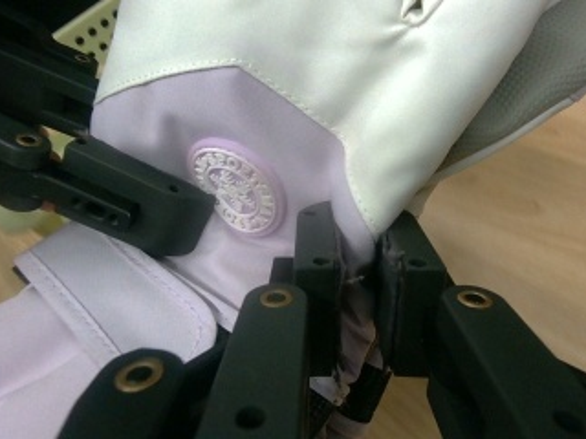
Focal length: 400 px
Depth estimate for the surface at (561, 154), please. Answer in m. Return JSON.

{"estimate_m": 0.246}

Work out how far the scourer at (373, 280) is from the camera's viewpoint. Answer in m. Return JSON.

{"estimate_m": null}

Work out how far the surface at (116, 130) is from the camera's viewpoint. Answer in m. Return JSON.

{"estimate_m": 0.104}

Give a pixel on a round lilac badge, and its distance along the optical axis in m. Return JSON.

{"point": [235, 187], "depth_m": 0.102}

